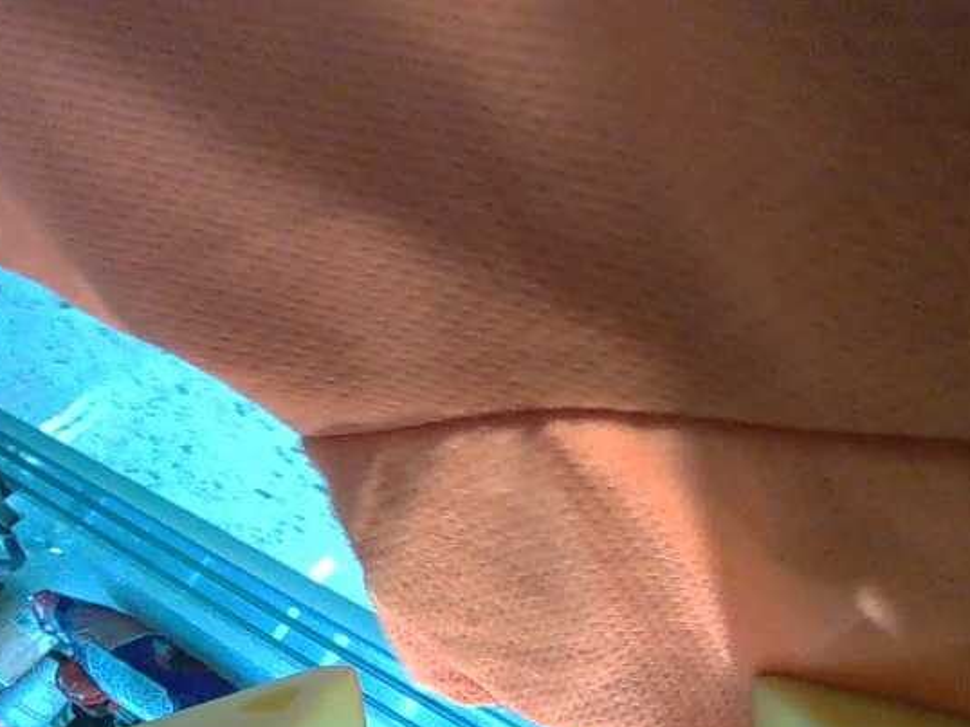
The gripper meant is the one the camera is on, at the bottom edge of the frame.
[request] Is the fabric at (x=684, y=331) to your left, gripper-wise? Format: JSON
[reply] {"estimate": false}
